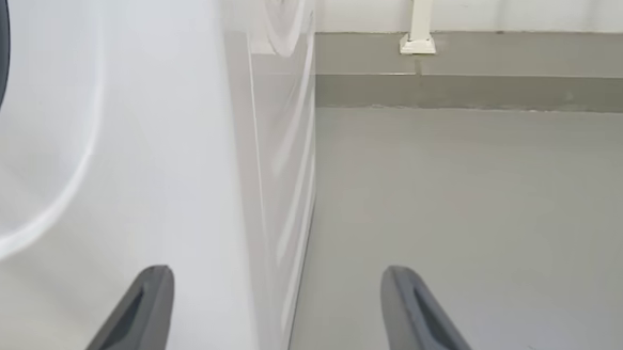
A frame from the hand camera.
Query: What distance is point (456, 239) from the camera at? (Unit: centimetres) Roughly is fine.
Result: 73 centimetres
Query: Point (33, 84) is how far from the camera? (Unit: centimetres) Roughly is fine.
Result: 30 centimetres
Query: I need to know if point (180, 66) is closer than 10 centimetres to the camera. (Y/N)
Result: N
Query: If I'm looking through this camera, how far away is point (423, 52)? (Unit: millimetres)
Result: 1099 millimetres
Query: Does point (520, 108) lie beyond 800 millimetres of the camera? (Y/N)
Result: Y
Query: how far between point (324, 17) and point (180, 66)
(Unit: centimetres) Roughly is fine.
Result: 94 centimetres
